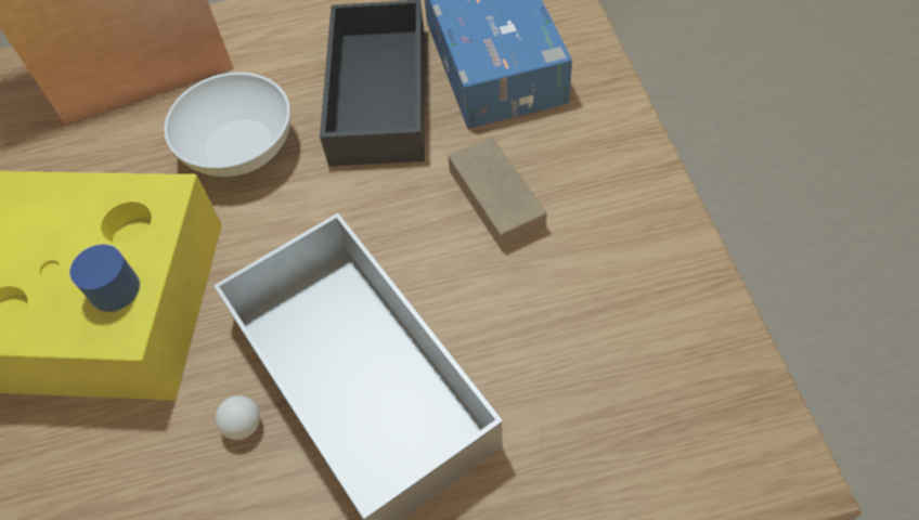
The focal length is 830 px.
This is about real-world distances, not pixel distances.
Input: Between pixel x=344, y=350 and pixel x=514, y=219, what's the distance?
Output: About 14.5 cm
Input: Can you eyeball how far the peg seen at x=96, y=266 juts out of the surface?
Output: About 2.7 cm
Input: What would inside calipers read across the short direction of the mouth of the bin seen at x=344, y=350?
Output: About 8.7 cm
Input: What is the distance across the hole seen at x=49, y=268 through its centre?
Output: About 1.3 cm
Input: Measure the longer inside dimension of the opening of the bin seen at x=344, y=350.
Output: About 17.6 cm
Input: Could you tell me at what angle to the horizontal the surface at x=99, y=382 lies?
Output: About 90°
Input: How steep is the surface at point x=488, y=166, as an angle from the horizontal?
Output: About 0°
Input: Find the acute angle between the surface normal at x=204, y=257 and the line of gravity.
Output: About 90°
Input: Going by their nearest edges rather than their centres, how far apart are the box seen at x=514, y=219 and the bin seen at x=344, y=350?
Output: About 8.4 cm
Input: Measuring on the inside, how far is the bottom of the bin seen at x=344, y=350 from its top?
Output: About 4.2 cm
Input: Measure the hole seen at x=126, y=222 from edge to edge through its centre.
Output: About 3.3 cm
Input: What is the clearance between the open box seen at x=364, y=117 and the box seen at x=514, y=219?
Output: About 2.2 cm
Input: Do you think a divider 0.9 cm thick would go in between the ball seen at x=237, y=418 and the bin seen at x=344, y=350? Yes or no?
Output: Yes
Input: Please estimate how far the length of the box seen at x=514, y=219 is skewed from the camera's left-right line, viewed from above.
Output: About 63°
